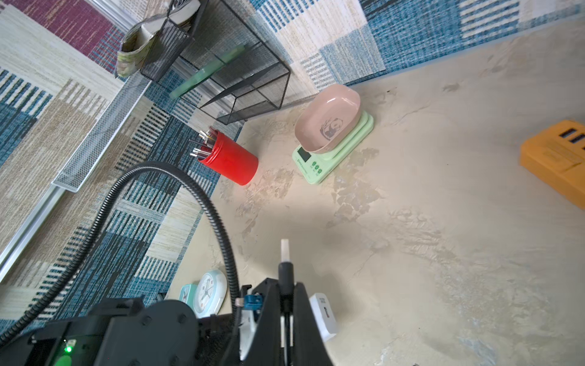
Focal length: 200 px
Query: So which is further, the surface at (x=402, y=35) or the surface at (x=308, y=92)? Use a full sentence.
Result: Comparing how far the surface at (x=402, y=35) and the surface at (x=308, y=92) are from the camera, the farther is the surface at (x=308, y=92).
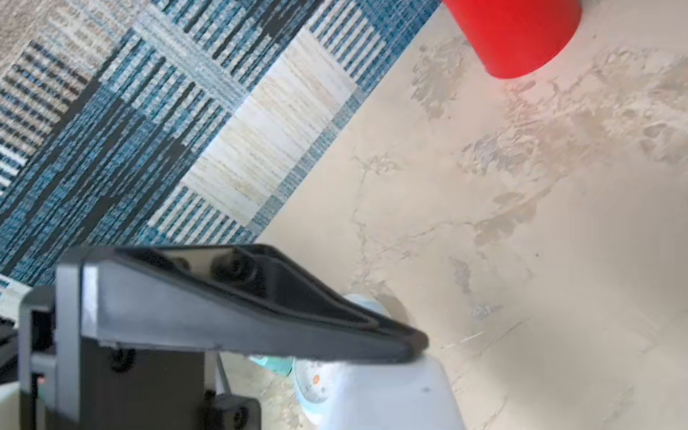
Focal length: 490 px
Query: So which is further, the surface at (x=437, y=63) or the surface at (x=541, y=428)? Use a full sentence.
Result: Comparing how far the surface at (x=437, y=63) and the surface at (x=541, y=428) are from the camera, the farther is the surface at (x=437, y=63).
